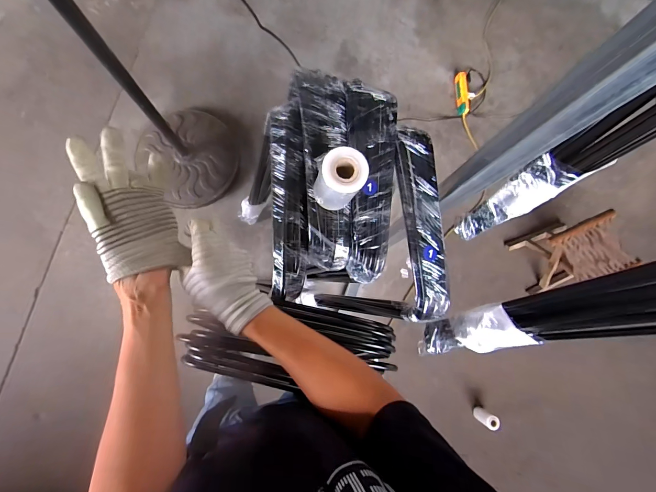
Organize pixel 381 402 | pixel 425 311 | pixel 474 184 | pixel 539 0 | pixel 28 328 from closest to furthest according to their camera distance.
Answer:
1. pixel 381 402
2. pixel 474 184
3. pixel 425 311
4. pixel 28 328
5. pixel 539 0

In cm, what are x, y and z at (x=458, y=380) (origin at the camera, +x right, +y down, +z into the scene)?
(53.2, 54.8, 131.5)

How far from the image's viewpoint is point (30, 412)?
3.922ft

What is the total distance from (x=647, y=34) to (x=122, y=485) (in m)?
0.52

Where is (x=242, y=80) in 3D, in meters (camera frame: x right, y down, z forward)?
(-0.393, -0.761, 1.484)

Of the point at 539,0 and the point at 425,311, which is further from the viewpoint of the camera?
the point at 539,0

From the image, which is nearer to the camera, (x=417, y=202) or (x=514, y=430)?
(x=417, y=202)

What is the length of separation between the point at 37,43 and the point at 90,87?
389mm

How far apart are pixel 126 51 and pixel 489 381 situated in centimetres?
204.8

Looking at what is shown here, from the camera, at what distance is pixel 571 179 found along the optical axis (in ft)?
1.84

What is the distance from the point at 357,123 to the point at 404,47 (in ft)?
4.39

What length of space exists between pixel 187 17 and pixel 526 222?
1837mm

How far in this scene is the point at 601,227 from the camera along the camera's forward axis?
1199mm

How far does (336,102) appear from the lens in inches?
21.07

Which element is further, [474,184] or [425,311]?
[425,311]

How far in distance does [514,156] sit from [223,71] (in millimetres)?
1423

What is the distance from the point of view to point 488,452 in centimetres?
140.3

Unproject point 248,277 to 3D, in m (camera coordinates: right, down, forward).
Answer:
(-0.092, 0.036, 0.372)

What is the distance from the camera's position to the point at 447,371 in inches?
51.24

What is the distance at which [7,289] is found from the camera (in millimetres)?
1235

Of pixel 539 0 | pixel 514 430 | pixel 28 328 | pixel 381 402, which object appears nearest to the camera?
pixel 381 402

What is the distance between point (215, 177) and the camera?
130.9 centimetres

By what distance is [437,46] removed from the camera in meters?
1.50
